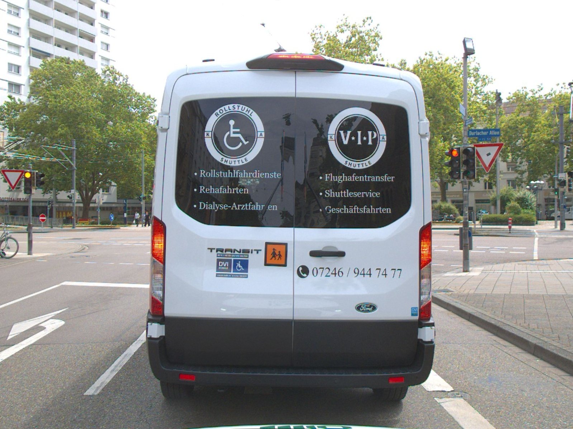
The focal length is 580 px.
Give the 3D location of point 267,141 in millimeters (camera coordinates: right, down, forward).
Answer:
(-123, -459, 3790)

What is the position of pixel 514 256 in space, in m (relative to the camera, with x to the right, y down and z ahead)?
(7.55, 1.34, 19.29)

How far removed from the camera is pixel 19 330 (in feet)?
25.5

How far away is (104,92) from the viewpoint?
7803 centimetres

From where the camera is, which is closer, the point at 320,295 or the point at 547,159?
the point at 320,295

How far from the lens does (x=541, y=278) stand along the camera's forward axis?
12297mm

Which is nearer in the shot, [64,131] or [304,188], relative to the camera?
[304,188]

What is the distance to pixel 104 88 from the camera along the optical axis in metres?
77.8

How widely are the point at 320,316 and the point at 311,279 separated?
238 mm

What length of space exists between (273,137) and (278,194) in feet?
1.19

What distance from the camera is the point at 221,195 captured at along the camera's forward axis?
3.85 meters

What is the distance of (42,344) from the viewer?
6.85 metres

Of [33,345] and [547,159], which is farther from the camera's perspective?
[547,159]

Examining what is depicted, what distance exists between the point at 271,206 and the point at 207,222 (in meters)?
0.43

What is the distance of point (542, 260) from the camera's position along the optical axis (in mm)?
18298

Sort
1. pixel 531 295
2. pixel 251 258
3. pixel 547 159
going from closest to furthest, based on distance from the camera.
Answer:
pixel 251 258, pixel 531 295, pixel 547 159

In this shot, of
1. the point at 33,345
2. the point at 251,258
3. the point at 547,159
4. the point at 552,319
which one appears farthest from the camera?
the point at 547,159

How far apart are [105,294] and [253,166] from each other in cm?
817

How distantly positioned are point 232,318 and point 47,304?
24.6 ft

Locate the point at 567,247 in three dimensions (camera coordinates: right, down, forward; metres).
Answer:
(10.81, 1.20, 22.51)

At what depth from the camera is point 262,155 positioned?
12.5ft

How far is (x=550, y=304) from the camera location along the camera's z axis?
8881 millimetres

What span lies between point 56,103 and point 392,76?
2944 inches
